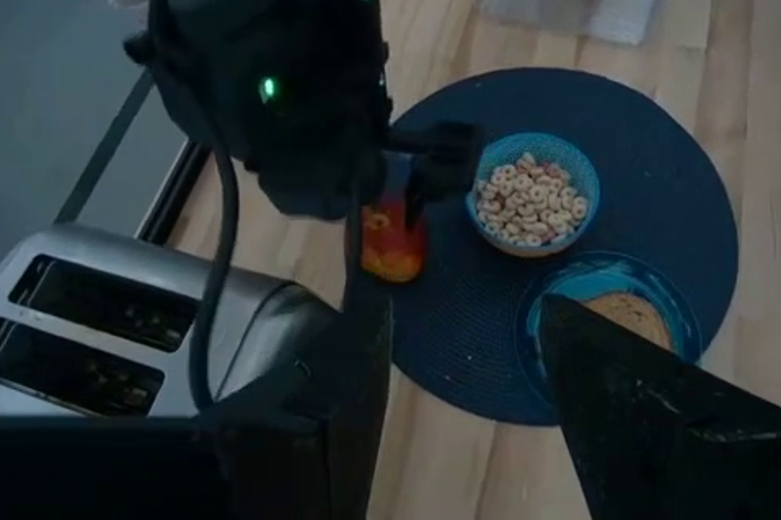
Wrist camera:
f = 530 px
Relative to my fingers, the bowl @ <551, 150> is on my right.
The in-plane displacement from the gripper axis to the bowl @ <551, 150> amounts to 10.8 centimetres right and 4.5 centimetres down.
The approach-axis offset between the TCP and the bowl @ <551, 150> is 40.8 centimetres.
